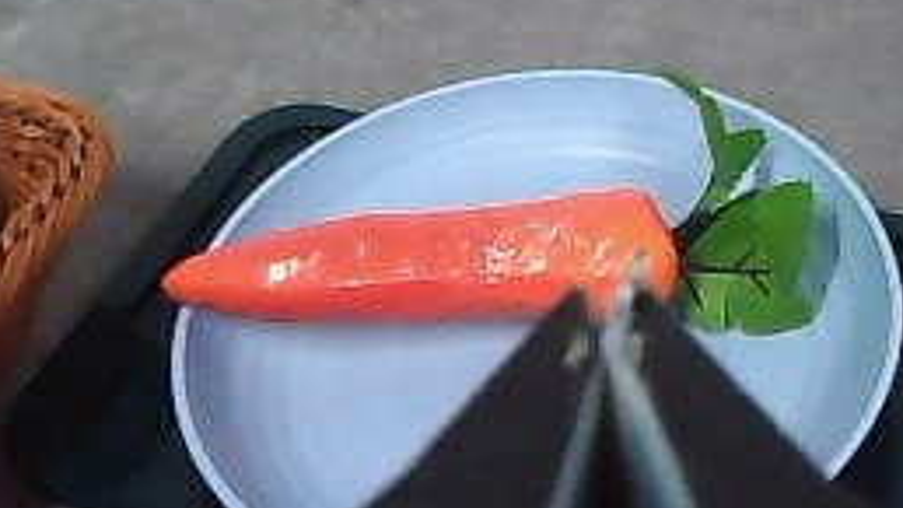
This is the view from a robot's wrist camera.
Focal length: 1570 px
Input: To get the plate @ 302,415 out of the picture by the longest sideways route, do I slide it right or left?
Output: right
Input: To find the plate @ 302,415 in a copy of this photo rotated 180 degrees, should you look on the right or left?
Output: right
